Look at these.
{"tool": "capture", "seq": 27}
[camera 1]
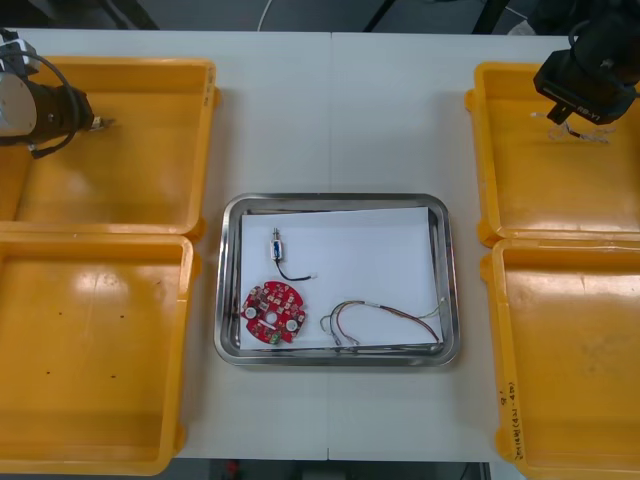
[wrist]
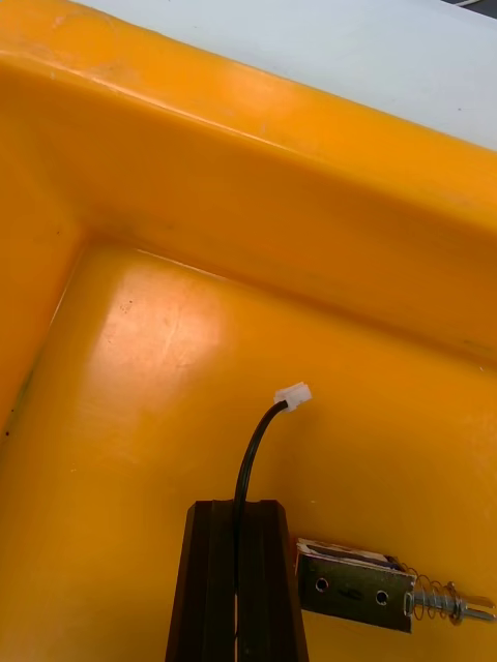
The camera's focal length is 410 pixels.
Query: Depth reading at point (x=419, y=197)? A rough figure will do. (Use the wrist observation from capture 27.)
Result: 0.07 m
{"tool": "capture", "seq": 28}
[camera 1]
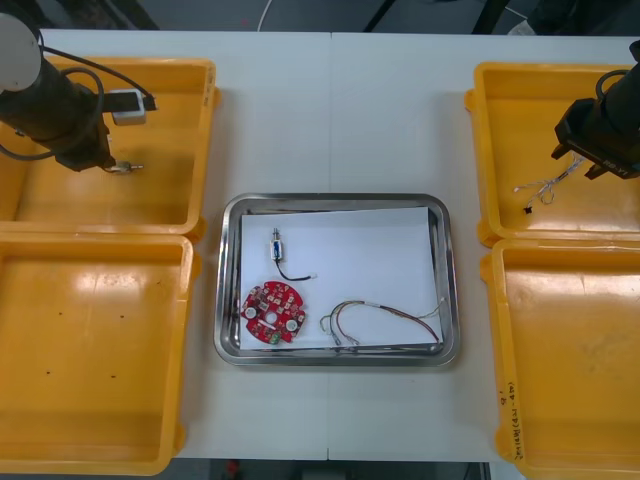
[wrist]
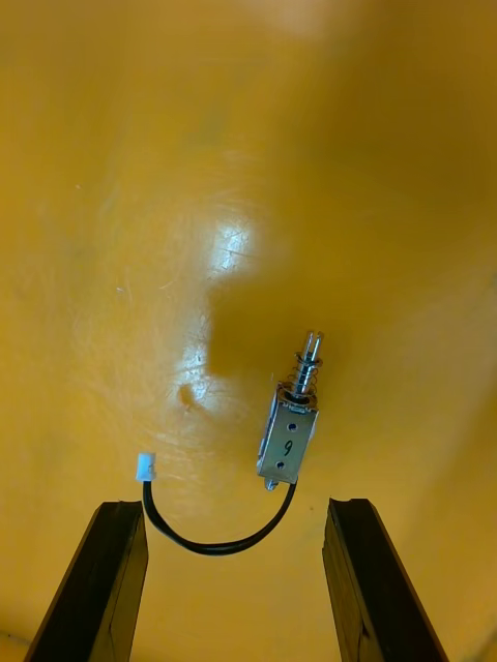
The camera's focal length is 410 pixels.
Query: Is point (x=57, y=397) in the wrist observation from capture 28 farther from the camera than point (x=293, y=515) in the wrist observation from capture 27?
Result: yep
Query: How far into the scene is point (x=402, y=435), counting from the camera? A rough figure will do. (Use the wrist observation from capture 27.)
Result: 0.13 m
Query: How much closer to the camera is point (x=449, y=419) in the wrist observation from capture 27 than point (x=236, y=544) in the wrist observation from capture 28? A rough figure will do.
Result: 0.04 m
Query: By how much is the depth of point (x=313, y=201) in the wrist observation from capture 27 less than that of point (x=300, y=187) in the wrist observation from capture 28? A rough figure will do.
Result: 0.05 m
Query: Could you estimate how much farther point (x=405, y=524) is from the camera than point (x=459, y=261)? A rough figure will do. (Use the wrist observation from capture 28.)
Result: 0.03 m
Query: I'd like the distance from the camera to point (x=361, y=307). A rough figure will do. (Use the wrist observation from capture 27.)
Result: 0.12 m
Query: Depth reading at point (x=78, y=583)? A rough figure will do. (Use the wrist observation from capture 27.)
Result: 0.11 m
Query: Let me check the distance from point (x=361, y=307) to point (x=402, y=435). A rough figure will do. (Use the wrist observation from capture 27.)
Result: 0.04 m
